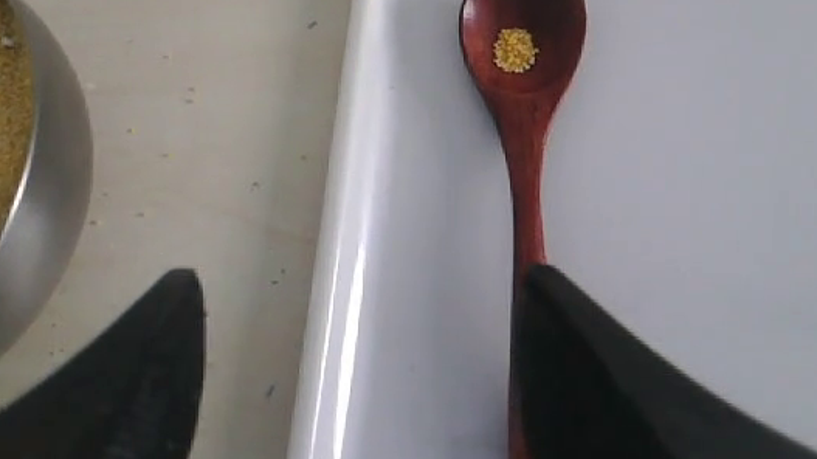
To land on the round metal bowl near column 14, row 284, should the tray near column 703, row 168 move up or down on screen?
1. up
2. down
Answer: 2.
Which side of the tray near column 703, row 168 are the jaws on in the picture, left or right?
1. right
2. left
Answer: 2.
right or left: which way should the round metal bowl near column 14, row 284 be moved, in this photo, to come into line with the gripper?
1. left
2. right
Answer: 2.
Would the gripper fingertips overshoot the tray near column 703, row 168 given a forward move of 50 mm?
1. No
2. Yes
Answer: 1.
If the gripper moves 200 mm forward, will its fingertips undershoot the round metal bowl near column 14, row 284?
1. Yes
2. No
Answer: 2.
